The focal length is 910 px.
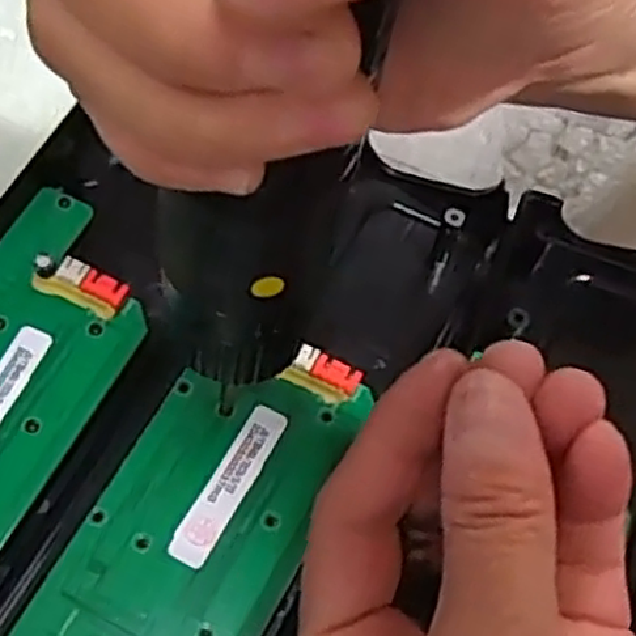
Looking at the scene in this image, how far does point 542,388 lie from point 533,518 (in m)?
0.024

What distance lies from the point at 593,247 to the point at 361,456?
0.489 ft

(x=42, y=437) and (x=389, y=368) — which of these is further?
(x=389, y=368)

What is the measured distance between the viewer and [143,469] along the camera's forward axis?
24.3 centimetres

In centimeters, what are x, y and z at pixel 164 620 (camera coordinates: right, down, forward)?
(-3.9, 7.6, 22.3)

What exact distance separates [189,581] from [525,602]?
104 mm

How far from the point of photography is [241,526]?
0.782 feet

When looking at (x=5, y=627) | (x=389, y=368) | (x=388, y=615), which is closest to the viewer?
(x=388, y=615)

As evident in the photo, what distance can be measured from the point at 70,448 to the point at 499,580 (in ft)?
0.437

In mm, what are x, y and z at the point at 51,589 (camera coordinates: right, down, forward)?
(-68, 69, 224)

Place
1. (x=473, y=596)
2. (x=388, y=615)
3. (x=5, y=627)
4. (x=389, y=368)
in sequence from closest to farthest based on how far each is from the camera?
(x=473, y=596), (x=388, y=615), (x=5, y=627), (x=389, y=368)

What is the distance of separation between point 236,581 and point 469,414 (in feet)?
0.315

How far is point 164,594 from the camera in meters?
0.226

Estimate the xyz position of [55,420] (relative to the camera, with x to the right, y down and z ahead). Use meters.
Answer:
(-0.072, 0.028, 0.246)

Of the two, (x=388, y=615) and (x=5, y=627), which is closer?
(x=388, y=615)

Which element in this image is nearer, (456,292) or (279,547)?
(279,547)

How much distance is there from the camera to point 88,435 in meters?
0.246

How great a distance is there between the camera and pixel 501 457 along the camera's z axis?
0.535ft

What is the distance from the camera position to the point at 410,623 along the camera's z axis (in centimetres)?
18.1

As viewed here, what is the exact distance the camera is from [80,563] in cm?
22.8

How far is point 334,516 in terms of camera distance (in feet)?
0.587

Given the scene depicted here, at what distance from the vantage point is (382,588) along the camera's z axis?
7.06 inches

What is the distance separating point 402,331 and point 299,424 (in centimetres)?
4.7
